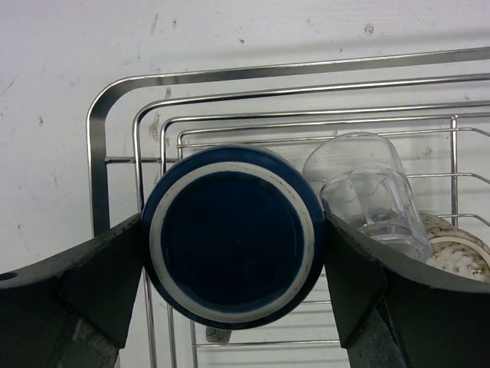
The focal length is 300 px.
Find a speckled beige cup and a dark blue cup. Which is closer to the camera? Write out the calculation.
Speckled beige cup: pixel (459, 245), depth ≈ 16.7 cm
Dark blue cup: pixel (233, 238), depth ≈ 12.8 cm
Depths: 12.8 < 16.7
Closer to the camera: dark blue cup
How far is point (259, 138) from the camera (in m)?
0.24
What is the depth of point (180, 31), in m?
0.23
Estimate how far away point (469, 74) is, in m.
0.23
